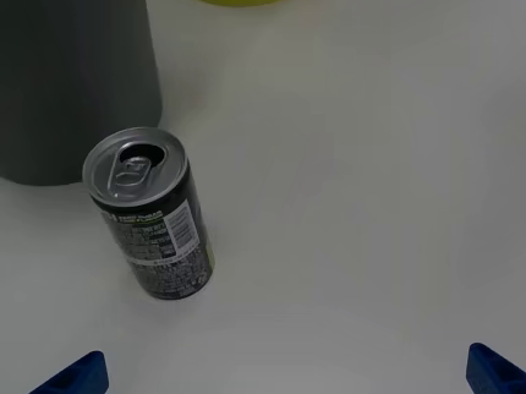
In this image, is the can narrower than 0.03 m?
no

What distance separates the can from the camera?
The scene depth at the can is 0.235 m.

